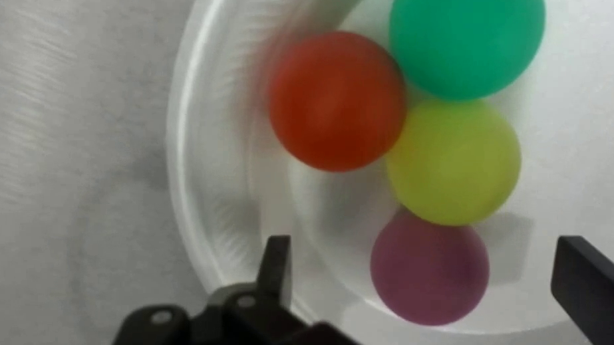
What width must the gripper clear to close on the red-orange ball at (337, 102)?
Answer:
36 mm.
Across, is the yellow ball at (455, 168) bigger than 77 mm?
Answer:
Nope.
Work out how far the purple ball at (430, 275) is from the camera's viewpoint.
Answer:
152 mm.
